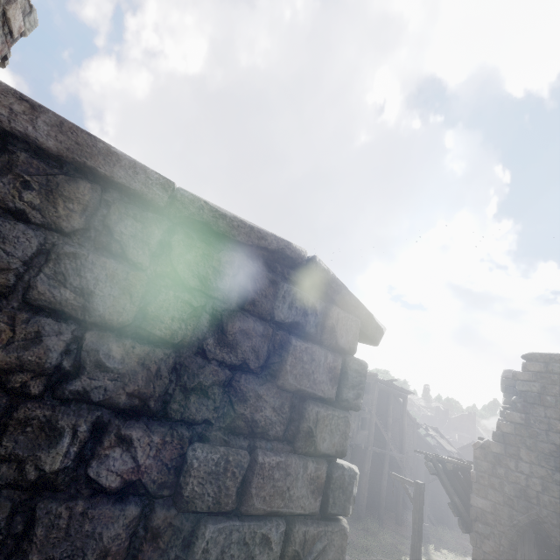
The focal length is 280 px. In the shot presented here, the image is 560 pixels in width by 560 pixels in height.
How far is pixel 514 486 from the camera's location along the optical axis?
33.8 feet

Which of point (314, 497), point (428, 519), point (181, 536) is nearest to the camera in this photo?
point (181, 536)

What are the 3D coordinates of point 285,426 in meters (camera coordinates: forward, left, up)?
(2.20, -0.04, -1.15)

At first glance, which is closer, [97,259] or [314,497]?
[97,259]

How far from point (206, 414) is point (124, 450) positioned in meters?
0.49

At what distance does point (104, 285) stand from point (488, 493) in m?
15.2

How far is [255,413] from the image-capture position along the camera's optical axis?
2080 millimetres

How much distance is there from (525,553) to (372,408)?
14215 mm

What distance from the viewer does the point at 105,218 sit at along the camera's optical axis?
1755 millimetres

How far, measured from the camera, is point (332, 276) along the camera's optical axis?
8.77ft

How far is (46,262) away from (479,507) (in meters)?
15.6

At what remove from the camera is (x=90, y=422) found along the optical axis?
1547mm

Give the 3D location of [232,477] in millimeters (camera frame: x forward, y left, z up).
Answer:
(1842, 314, -1298)

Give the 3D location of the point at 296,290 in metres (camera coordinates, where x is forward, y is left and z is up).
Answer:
(2.44, -0.14, -0.10)

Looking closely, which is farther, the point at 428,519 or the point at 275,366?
the point at 428,519

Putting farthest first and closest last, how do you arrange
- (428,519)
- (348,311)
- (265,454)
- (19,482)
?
(428,519), (348,311), (265,454), (19,482)

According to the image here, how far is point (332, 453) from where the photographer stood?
2.34m

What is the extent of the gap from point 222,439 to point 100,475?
0.71 meters

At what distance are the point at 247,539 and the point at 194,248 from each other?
1989mm

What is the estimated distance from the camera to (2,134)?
155 centimetres

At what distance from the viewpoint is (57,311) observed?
155cm

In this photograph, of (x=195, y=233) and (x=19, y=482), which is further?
(x=195, y=233)

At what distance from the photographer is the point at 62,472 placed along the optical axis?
1.45 metres
